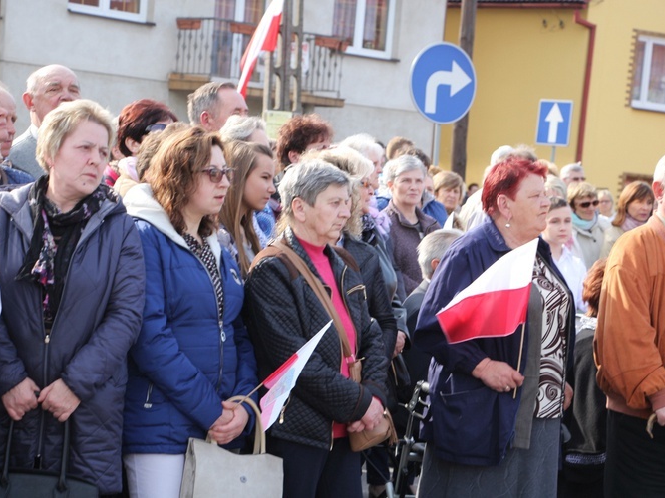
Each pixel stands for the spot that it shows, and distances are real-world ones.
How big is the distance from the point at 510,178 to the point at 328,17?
54.9ft

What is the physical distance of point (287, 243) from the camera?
17.8ft

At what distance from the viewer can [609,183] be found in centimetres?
2639

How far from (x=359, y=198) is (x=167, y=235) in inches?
62.3

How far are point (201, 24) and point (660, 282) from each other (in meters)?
15.3

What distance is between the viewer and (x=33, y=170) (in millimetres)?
6497

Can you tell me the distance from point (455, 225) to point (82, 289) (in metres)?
4.76

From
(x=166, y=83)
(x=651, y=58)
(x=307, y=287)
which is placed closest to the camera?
(x=307, y=287)

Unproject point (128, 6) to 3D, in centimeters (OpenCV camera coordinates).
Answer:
(-362, -430, 1977)

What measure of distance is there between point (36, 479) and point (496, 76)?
74.8 ft

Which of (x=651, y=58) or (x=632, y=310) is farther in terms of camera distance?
(x=651, y=58)

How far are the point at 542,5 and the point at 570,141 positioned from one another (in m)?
3.18

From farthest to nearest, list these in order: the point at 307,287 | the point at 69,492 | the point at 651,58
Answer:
the point at 651,58 > the point at 307,287 > the point at 69,492

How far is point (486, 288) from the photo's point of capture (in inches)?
211

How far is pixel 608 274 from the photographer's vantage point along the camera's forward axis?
6.14 metres

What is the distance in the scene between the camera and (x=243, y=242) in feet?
18.9

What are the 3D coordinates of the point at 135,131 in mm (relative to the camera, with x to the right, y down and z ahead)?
(-1102, -654, 6230)

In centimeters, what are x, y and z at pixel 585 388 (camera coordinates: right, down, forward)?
(153, 84, 674)

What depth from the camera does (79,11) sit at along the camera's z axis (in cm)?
1892

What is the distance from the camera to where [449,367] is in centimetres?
556

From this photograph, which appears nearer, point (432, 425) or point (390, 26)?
point (432, 425)

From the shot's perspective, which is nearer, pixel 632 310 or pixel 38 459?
pixel 38 459

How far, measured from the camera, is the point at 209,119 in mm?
7294
